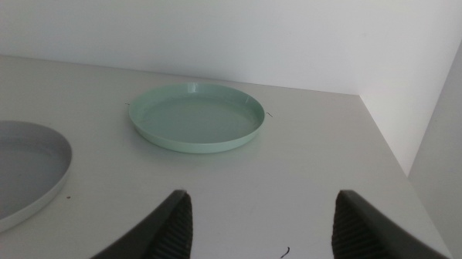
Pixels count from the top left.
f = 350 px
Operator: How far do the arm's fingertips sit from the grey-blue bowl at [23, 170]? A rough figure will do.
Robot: 0.34 m
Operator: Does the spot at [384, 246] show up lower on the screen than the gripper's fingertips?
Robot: yes
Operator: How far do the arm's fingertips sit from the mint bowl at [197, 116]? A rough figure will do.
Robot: 0.39 m
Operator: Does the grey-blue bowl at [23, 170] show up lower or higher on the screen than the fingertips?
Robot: higher
